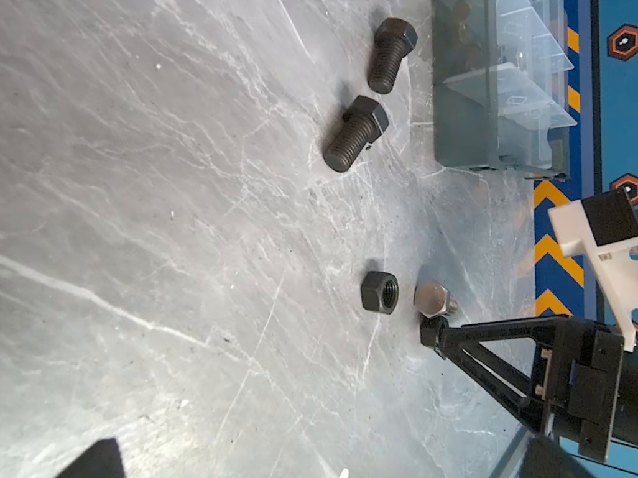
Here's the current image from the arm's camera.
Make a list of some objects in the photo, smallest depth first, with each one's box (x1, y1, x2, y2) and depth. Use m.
- black hex bolt: [323, 95, 389, 173]; 0.232 m
- black hex nut: [360, 270, 399, 314]; 0.255 m
- black hex bolt: [368, 17, 417, 94]; 0.262 m

